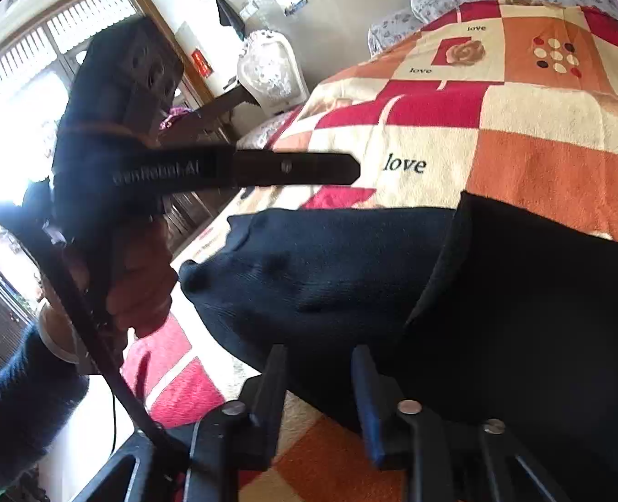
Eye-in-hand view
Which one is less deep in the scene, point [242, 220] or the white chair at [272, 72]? Point [242, 220]
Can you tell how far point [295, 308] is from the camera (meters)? Approximately 0.172 m
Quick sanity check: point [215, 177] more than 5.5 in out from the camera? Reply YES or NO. NO
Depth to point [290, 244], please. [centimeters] Approximately 21.7 cm
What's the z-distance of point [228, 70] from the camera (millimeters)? Approximately 1915 mm
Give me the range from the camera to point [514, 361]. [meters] Approximately 0.092 m
